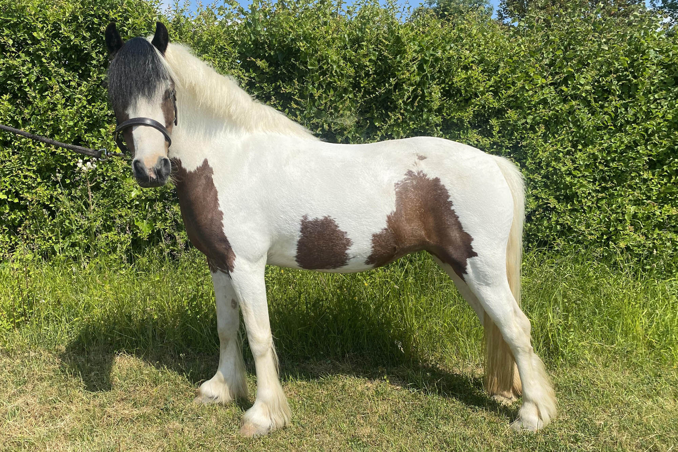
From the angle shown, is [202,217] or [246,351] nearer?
[202,217]

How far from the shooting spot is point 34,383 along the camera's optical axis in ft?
10.2

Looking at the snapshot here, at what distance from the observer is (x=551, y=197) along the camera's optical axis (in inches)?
163

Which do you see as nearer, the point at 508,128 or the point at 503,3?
the point at 508,128

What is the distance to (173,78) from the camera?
229 cm

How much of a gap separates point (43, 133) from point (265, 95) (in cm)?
234

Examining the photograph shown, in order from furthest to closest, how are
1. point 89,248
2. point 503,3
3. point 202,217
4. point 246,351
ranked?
point 503,3
point 89,248
point 246,351
point 202,217

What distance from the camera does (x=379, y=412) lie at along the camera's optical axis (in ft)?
9.38

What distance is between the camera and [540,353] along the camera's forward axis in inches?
134

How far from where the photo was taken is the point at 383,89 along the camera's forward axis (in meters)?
4.05

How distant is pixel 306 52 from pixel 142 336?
119 inches

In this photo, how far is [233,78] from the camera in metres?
2.66

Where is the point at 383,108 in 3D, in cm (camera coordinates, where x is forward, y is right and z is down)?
(422, 45, -120)

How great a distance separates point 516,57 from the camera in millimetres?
4043

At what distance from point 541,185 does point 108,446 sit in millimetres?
4231

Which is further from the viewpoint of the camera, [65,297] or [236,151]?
[65,297]

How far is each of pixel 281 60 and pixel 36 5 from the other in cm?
244

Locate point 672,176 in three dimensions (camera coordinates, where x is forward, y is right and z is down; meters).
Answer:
(4.07, 3.31, -0.49)

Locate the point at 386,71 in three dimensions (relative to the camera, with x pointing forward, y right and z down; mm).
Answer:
(4102, 471, -1541)

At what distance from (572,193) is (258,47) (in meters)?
3.48

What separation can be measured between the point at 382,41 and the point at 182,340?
3.37 metres

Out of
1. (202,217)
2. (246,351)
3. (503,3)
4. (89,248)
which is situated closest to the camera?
(202,217)

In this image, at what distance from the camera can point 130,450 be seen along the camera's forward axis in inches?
97.8
